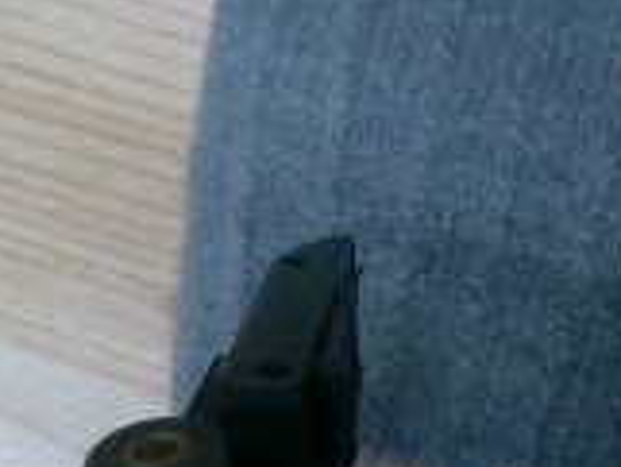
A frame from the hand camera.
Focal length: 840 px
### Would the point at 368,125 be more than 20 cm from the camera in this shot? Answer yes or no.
No

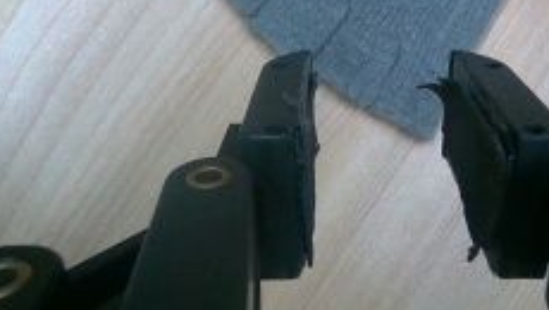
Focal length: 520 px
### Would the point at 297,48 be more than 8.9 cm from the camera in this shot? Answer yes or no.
Yes

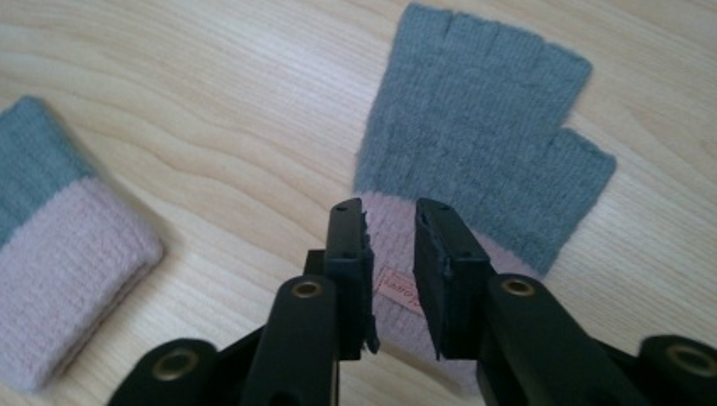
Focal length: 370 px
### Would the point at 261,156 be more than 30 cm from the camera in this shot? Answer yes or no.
No

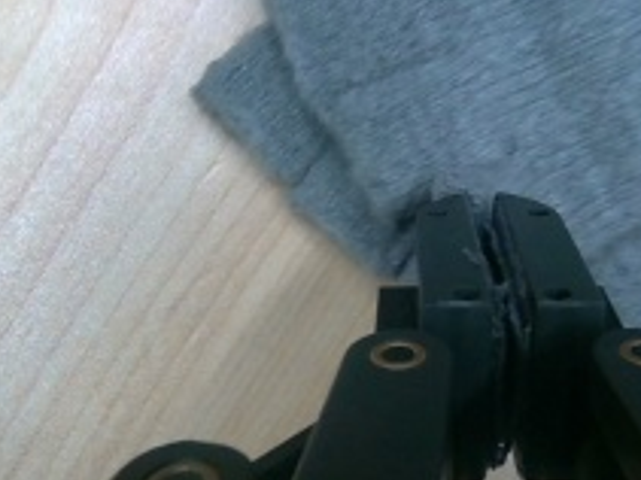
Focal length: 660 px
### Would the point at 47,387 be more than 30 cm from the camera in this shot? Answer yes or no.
No

